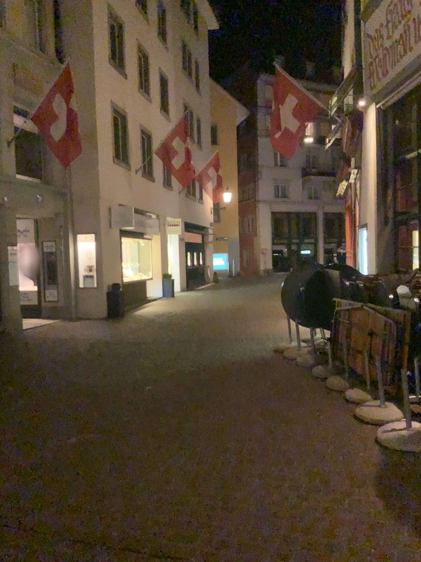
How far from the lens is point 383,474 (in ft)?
9.98

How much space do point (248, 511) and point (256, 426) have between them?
1330 mm

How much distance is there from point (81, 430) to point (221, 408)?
135 centimetres

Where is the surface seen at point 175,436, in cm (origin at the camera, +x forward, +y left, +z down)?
(401, 29, 139)

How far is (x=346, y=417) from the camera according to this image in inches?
161

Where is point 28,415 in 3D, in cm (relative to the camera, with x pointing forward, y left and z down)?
(493, 191, 147)

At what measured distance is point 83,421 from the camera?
15.0ft

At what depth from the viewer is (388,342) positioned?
14.5 feet

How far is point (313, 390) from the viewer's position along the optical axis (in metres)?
4.89

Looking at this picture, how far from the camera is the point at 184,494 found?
9.98 feet

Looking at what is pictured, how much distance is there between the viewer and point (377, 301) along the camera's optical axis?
15.5 ft

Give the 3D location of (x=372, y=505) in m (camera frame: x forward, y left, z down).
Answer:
(2.70, -0.94, 1.32)

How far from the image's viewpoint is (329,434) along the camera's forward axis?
3.75 meters

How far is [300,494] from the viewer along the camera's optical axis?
2.90 m

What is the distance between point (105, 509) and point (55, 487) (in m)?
0.57
